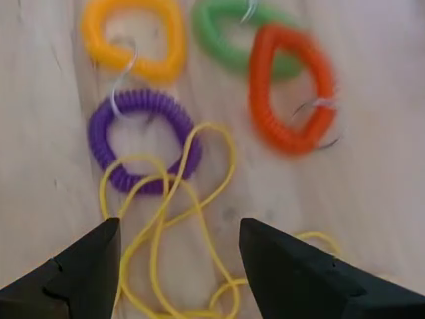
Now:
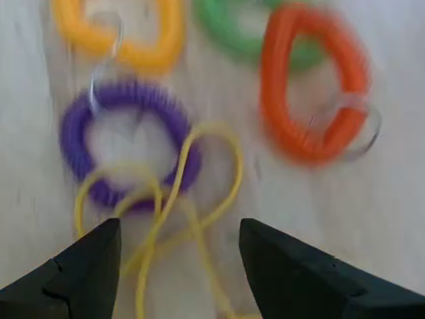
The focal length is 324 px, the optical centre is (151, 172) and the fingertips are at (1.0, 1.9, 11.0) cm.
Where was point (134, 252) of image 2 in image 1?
[147, 226]
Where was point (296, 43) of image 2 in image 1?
[276, 57]
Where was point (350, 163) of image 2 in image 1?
[325, 154]
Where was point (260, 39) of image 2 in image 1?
[247, 54]
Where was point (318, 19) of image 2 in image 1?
[295, 37]
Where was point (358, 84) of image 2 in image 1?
[329, 89]
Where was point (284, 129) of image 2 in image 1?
[268, 126]
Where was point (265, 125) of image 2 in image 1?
[253, 122]
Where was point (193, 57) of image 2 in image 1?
[194, 69]
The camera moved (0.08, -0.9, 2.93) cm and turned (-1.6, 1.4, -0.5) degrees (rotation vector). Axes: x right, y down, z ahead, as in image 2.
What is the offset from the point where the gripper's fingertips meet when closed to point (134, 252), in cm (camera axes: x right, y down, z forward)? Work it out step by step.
Match in image 1: (147, 226)
Lens distortion: small
Corrected for the turn = (147, 226) rotated by (1.6, -1.4, 0.5) degrees = (139, 217)
Shift in y = 217 − 252 = -35 px
Pixels from centre = 217 − 172 = 45 px
Depth = (focal length × move down − pixels from centre × move ahead) ÷ shift = (324 × (-0.9) − 45 × 2.93) ÷ (-35) = (-291.6 − 131.85) ÷ (-35) = -423.45 ÷ (-35) = 12.1 cm
Right of the camera = (x − centre x) × depth ÷ focal length = (134 − 151) × 12.1 ÷ 324 = -0.6 cm
Down from the camera = (y − centre y) × depth ÷ focal length = (252 − 172) × 12.1 ÷ 324 = 3.0 cm
Offset = (right, down, depth) − fingertips = (-0.6, 3.0, 12.1) − (1.0, 1.9, 11.0) = (-1.6, 1.1, 1.1) cm
Would the fingertips close on that exact spot? maybe
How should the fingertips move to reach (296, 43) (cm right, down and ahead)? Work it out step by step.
Match in image 1: (276, 57)
Lens distortion: small
Corrected for the turn = (276, 57) rotated by (1.6, -1.4, 0.5) degrees = (269, 49)
Shift in x = 269 − 296 = -27 px
Pixels from centre = 269 − 151 = 118 px
Depth = (focal length × move right − pixels from centre × move ahead) ÷ shift = (324 × 0.08 − 118 × 2.93) ÷ (-27) = (25.92 − 345.74) ÷ (-27) = -319.82 ÷ (-27) = 11.8 cm
Right of the camera = (x − centre x) × depth ÷ focal length = (296 − 151) × 11.8 ÷ 324 = 5.3 cm
Down from the camera = (y − centre y) × depth ÷ focal length = (43 − 172) × 11.8 ÷ 324 = -4.7 cm
Offset = (right, down, depth) − fingertips = (5.3, -4.7, 11.8) − (1.0, 1.9, 11.0) = (4.3, -6.6, 0.8) cm
Would the fingertips close on that exact spot? no
